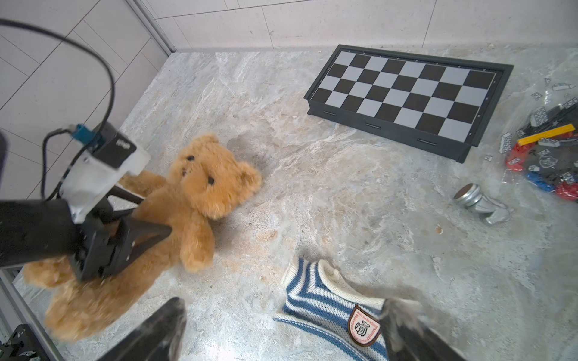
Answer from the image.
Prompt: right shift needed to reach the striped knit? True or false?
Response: true

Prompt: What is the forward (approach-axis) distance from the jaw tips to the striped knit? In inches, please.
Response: about 4.3 inches

